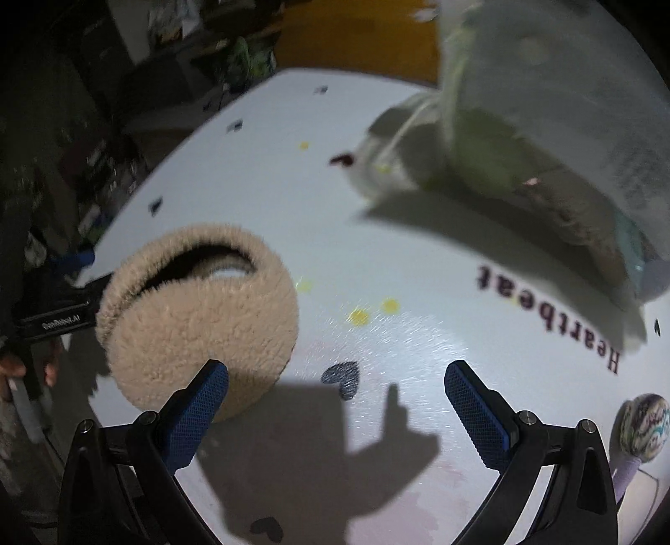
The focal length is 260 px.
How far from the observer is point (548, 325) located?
17.7cm

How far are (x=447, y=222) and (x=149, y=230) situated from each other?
35.3cm

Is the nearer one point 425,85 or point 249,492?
point 249,492

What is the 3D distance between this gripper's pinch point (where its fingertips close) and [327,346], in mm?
65

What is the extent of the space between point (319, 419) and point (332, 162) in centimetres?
26.1

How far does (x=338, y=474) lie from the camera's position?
0.504 ft

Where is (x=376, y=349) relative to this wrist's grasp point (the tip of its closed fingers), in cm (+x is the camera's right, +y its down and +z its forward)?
(2.8, 0.9, 6.0)

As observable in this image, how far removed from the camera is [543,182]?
15.0 centimetres

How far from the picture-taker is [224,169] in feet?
0.96

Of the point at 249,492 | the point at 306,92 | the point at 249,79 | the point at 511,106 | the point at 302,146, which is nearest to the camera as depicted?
the point at 511,106

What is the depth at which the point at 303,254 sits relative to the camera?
0.745 feet

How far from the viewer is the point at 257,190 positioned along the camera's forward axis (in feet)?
0.87

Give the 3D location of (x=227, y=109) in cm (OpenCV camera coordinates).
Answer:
(-21.3, -34.6, 37.8)

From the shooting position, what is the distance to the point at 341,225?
235mm

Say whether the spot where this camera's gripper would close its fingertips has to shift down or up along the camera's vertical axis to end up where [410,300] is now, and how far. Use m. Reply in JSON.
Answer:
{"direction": "up", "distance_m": 0.027}

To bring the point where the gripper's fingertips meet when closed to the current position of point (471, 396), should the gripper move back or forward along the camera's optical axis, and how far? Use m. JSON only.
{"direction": "back", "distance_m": 0.047}

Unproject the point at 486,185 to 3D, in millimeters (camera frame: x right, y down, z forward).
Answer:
(138, -96, 199)

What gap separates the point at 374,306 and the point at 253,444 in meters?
0.15

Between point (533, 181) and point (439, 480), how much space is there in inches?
9.83

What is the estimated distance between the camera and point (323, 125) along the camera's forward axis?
30.8 centimetres

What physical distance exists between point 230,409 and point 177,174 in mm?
340

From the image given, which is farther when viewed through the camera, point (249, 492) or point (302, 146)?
point (302, 146)

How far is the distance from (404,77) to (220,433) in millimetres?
1195

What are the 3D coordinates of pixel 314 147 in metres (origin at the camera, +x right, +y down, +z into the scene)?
(-0.029, -0.176, 0.288)

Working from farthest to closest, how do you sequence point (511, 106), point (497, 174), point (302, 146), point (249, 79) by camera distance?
1. point (249, 79)
2. point (302, 146)
3. point (497, 174)
4. point (511, 106)

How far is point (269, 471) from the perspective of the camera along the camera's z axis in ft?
0.52

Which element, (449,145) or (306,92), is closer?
(449,145)
